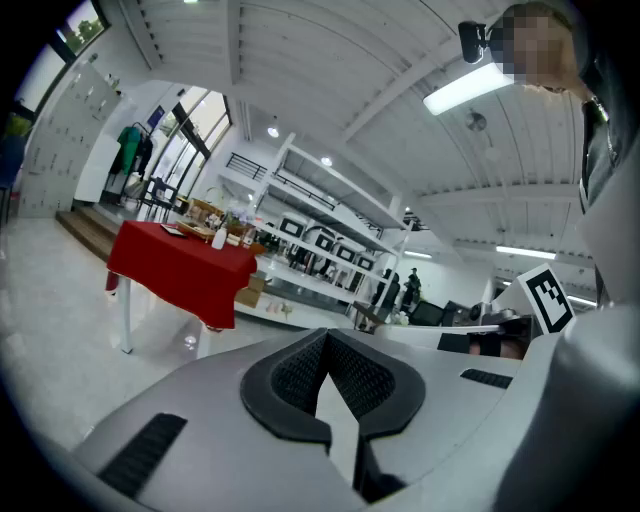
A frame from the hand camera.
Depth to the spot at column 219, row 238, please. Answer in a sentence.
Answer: The z-distance from the camera to the spot at column 219, row 238 is 76 centimetres.
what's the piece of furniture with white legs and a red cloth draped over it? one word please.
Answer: table
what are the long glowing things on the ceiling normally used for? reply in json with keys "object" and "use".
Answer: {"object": "ceiling lights", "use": "lighting up the room"}
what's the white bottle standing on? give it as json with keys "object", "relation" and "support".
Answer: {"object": "white bottle", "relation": "on", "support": "table with a red cloth"}
